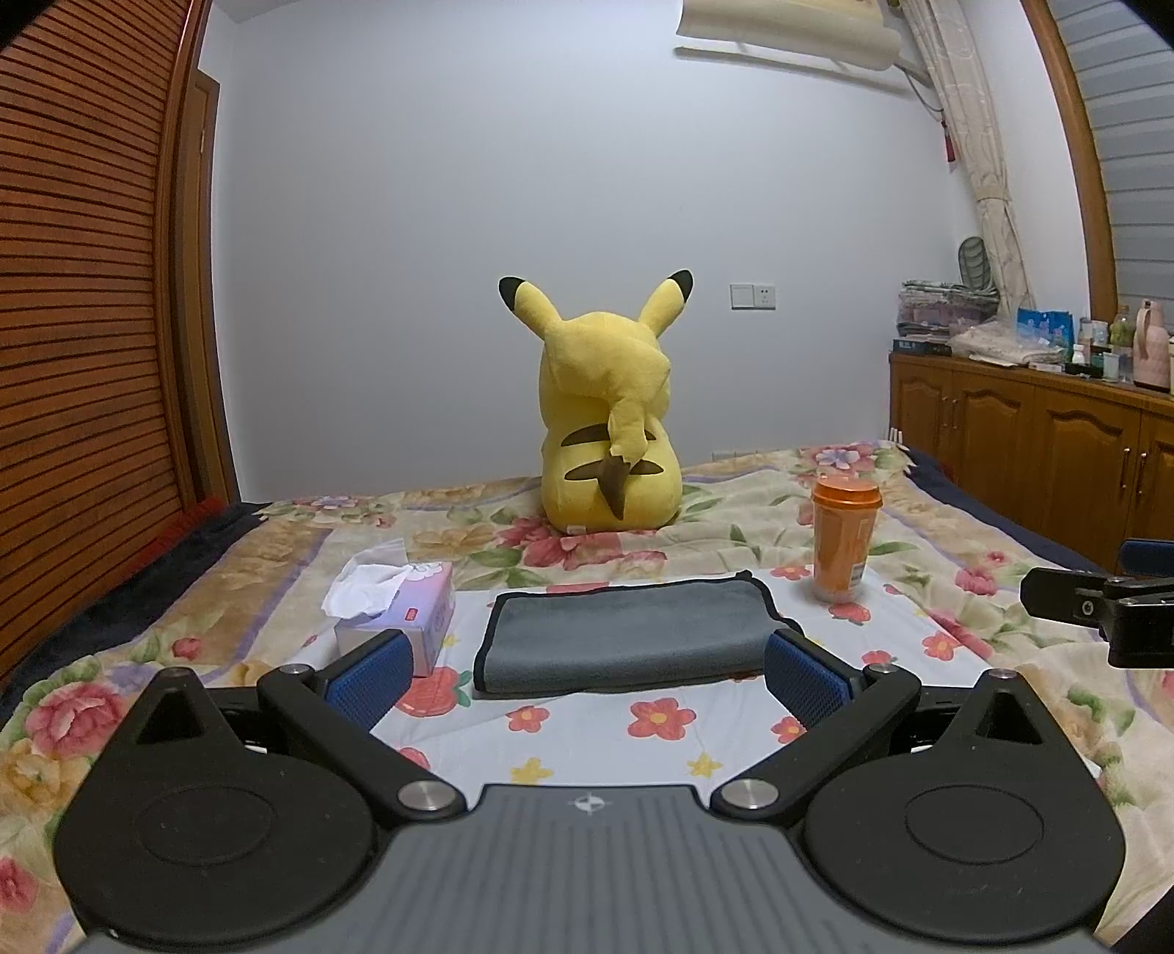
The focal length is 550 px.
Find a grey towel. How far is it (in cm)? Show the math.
Pixel: (662, 634)
Edges: (480, 648), (782, 623)
Span in the image = sqrt((782 - 480)**2 + (648 - 623)**2) = 303 px
Actual span ~ 29.3 cm
Distance from the camera = focal length * actual span / span in the image = 550 * 29.3 / 303 = 53.2 cm
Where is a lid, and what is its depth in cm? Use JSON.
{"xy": [833, 488], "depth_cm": 55.2}
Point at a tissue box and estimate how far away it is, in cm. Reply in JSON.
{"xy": [422, 607], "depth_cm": 50.7}
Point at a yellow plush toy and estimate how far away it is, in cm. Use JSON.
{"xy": [609, 461], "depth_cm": 83.0}
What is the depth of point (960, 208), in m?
1.65
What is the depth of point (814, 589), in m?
0.61
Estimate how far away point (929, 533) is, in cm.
79.0
